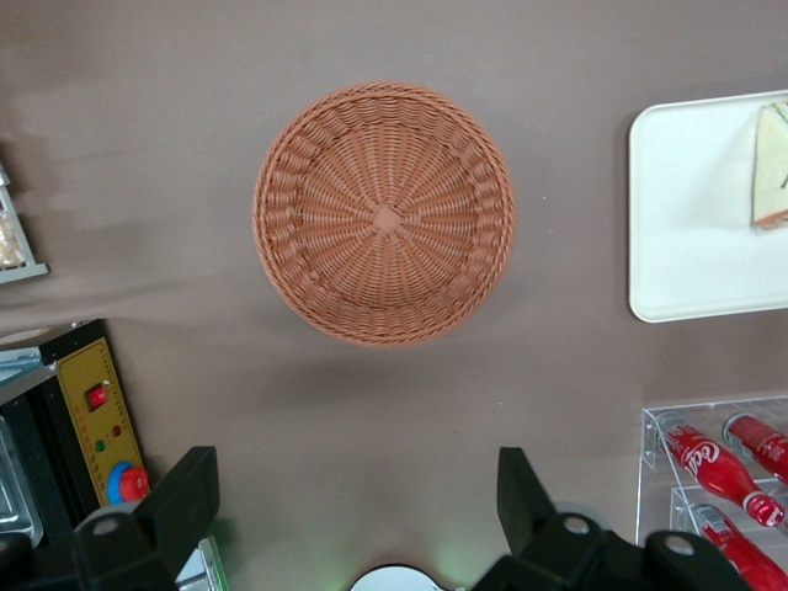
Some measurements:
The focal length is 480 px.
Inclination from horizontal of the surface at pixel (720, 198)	0 degrees
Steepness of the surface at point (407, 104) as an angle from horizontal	58 degrees
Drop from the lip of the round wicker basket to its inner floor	5 cm
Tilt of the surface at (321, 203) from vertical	89 degrees
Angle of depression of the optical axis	78 degrees
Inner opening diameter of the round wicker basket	28 cm
